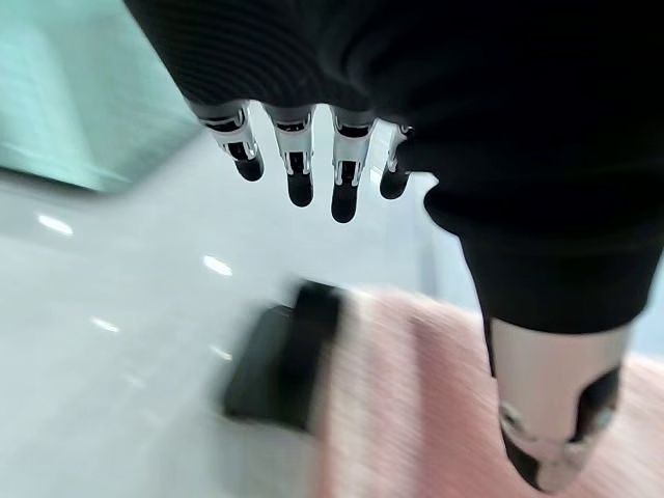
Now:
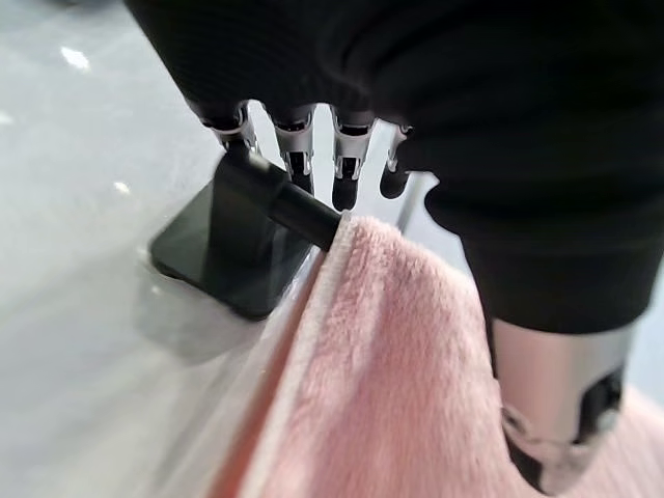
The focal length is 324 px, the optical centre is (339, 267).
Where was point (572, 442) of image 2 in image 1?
on the gripper
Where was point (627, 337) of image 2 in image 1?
on the gripper
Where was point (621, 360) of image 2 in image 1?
on the gripper
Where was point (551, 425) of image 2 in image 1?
on the gripper
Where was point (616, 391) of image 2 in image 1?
on the gripper
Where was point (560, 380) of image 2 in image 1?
on the gripper
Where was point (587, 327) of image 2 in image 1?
on the gripper
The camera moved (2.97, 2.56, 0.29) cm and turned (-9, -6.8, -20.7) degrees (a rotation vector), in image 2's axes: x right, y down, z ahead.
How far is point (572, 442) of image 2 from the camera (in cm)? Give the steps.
In image 1: it moves with the camera, so can't triangulate
Depth ~ 7.8 cm
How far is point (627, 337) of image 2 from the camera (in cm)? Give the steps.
In image 1: it moves with the camera, so can't triangulate
Depth ~ 6.4 cm
